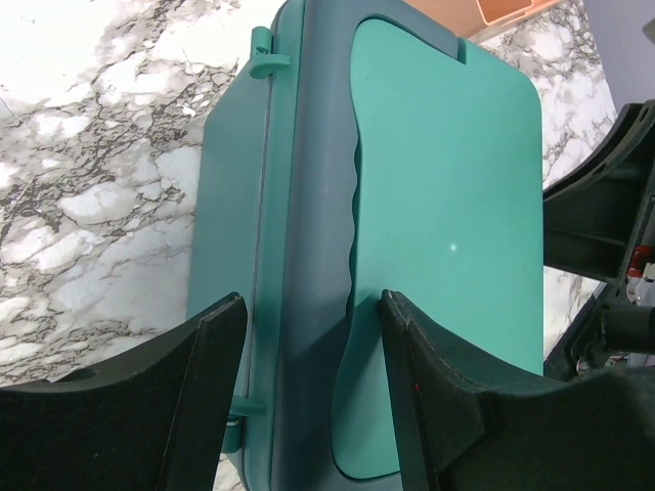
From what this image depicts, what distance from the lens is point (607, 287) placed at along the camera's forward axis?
1.848 ft

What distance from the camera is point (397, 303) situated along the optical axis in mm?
129

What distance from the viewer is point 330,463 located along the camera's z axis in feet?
0.438

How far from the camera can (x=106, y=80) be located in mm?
242

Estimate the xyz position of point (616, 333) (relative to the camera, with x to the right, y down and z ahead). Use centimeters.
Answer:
(37.3, 10.9, 51.9)

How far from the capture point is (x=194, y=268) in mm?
246

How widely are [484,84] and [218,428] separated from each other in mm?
187

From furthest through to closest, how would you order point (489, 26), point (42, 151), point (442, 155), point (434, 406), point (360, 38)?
point (489, 26) → point (42, 151) → point (442, 155) → point (360, 38) → point (434, 406)

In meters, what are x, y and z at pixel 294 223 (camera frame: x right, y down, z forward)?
(-0.013, -0.009, 0.137)

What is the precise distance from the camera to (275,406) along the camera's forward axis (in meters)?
0.130

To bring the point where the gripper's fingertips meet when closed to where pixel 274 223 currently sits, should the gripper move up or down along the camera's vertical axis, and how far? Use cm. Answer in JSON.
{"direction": "up", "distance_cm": 2.8}

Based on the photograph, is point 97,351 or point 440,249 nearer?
point 440,249

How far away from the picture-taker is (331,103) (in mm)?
143

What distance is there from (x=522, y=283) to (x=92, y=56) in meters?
0.277

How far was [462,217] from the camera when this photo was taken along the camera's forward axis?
7.02 inches

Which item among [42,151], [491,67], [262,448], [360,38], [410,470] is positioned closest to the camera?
[410,470]

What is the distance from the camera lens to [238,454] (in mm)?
143

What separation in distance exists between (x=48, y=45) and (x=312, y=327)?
232 millimetres

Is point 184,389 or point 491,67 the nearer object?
point 184,389

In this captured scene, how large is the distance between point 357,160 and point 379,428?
0.324ft

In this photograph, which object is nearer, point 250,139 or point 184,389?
point 184,389

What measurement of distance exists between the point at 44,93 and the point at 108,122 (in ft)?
0.112

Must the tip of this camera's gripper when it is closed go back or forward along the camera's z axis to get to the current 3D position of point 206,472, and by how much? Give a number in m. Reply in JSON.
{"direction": "back", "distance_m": 0.047}

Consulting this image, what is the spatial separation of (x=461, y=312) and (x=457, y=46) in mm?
122

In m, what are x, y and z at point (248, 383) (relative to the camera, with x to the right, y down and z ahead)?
(-0.030, 0.047, 0.143)

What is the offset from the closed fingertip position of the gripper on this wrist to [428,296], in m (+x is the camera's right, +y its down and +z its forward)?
(0.047, 0.000, 0.015)

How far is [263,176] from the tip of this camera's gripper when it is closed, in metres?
0.051
